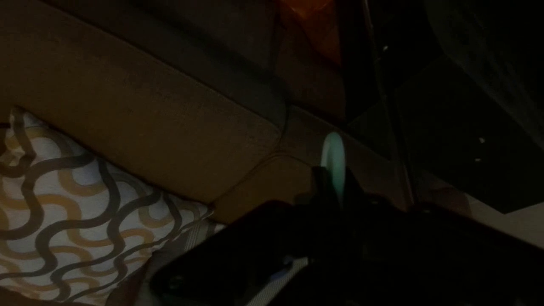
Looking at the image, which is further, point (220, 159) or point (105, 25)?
point (220, 159)

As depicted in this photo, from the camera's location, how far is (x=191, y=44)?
0.566 metres

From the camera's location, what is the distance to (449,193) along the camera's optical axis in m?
0.960

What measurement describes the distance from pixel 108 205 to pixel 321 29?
69.8 centimetres

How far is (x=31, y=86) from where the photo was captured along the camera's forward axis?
497 millimetres

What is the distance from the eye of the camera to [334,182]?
0.502ft

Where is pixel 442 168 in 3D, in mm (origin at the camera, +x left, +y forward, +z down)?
(-356, 662, 29)

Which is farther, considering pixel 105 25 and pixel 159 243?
pixel 159 243

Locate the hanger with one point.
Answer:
(334, 153)

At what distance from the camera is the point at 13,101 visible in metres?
0.525

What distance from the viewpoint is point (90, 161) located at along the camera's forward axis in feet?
1.972

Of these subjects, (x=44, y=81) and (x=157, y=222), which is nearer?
(x=44, y=81)

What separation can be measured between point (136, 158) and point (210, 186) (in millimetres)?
173

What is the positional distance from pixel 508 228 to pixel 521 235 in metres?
0.044

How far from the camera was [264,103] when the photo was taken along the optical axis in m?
0.602

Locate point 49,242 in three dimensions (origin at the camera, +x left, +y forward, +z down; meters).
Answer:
(0.435, 0.604, 0.170)

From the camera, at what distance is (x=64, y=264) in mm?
653

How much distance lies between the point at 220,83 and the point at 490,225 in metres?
1.165
